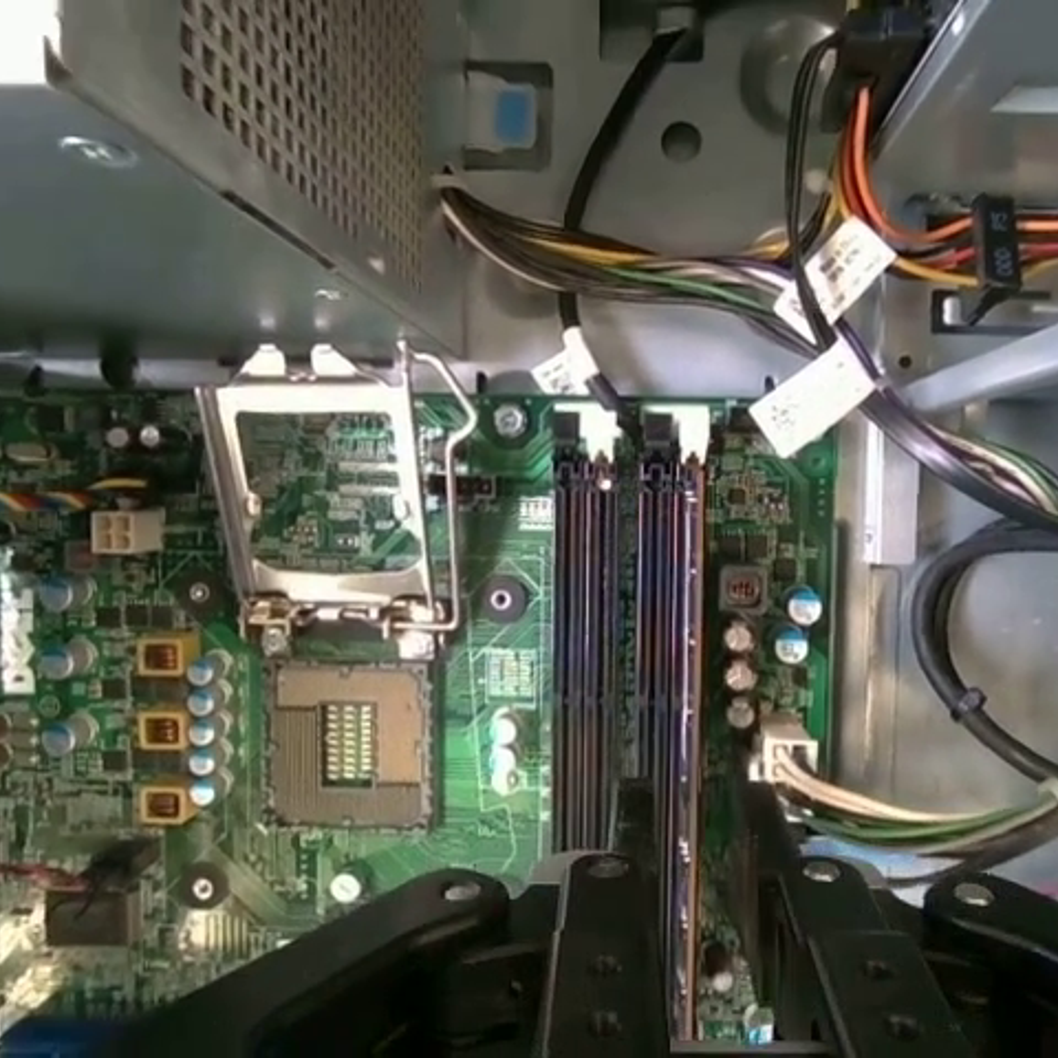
- Straight-line distance, the white connector near (794, 759) to the ram near (688, 704), in centimetres?
= 2.7
- With the gripper opened to 5 cm, will the open CPU socket fit between the fingers? Answer yes or no.
= Yes.
- The ram is how far from the camera, in centimetres?
= 20.1
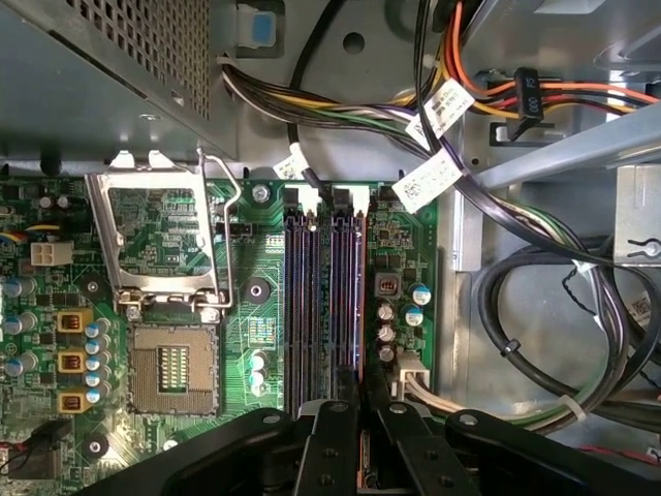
- Straight-line distance, the open CPU socket near (174, 366) to the ram near (358, 300), in centimetres?
= 9.1
- The ram is how far from the camera, in centimetres?
= 17.2
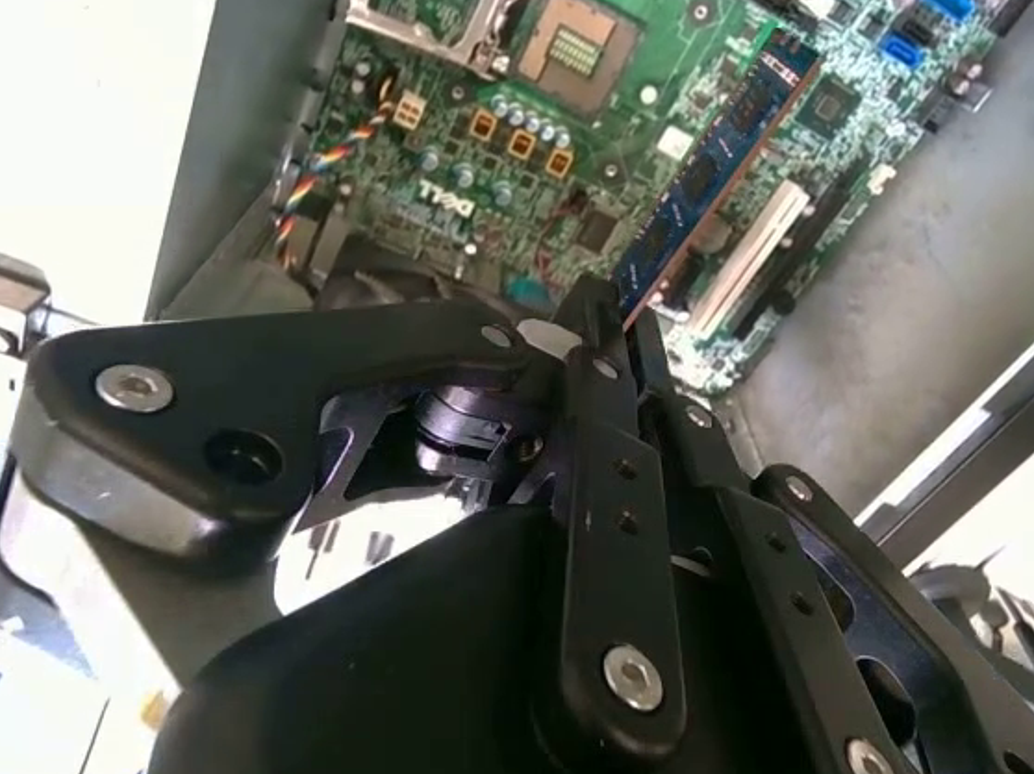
- Straight-line distance, the ram near (729, 150) to the CPU socket near (579, 50), in centimetres?
= 18.4
- The ram is how far from the camera, in centimetres?
= 14.4
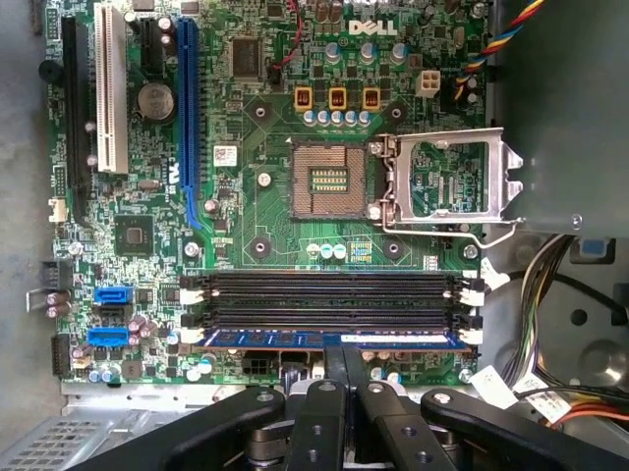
- Straight-line distance, the small white sticker near (224, 153) to the open CPU socket near (333, 181), in centimetres?
= 6.3
- The open CPU socket is how far from the camera, in centimetres?
= 21.6
